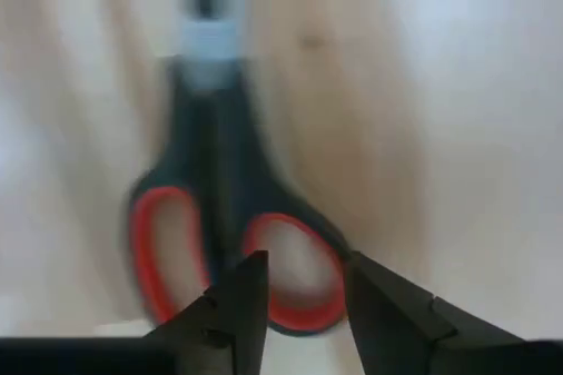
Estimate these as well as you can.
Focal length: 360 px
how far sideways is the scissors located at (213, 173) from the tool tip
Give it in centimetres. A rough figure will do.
left 3

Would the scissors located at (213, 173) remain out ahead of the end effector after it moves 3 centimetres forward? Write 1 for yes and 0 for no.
0

